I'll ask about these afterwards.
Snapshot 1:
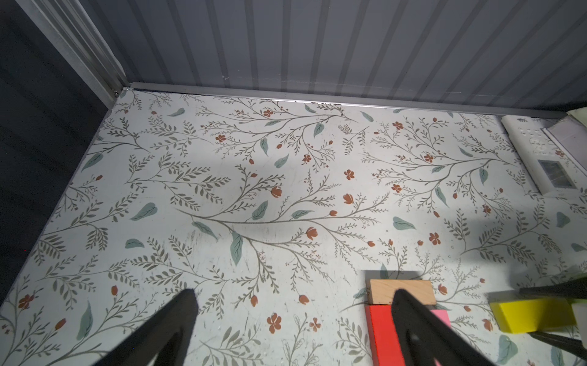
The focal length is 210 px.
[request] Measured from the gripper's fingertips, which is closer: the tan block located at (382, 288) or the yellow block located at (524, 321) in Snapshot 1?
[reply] the tan block
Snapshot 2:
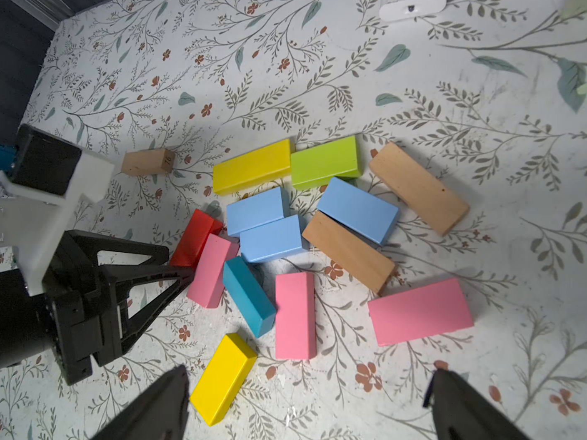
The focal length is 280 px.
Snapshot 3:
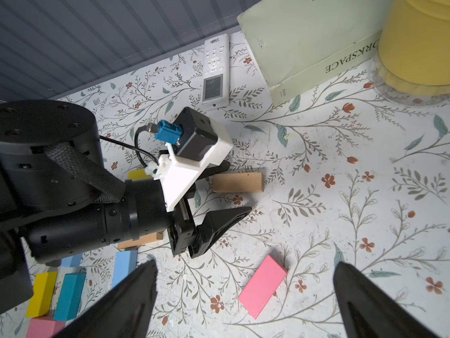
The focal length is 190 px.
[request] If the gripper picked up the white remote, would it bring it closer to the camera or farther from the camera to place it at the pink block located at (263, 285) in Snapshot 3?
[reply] closer
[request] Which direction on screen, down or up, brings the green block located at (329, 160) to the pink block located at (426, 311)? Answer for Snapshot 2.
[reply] down
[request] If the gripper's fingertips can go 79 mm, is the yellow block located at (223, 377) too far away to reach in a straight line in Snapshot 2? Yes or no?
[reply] yes
